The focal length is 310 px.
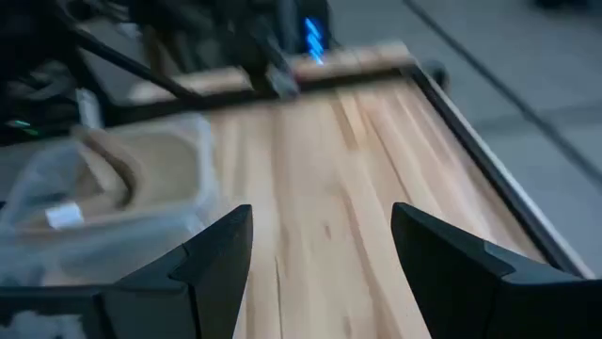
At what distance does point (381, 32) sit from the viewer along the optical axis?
2.82m

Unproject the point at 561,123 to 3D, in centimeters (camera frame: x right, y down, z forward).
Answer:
(153.2, -26.2, 177.1)

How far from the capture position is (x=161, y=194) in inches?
16.56

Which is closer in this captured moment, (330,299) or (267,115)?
(330,299)

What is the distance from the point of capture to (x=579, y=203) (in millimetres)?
1393

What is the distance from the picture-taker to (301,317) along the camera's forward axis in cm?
39.0

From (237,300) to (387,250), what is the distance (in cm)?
38.9

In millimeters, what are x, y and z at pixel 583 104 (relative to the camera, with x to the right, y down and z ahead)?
(1753, -397, 1867)

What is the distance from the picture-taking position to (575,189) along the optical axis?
1448 millimetres

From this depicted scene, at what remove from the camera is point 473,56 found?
94.41 inches

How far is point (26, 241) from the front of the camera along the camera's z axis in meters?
0.33

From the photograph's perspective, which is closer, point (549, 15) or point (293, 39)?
point (293, 39)

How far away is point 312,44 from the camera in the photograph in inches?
88.16

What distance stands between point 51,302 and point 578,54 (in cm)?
316.1

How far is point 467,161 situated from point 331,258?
11.99 inches

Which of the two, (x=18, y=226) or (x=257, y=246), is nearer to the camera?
(x=18, y=226)

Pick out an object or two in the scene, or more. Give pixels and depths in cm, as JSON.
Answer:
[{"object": "tan hat", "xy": [113, 175], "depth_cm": 43.2}]

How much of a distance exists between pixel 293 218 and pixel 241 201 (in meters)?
0.10
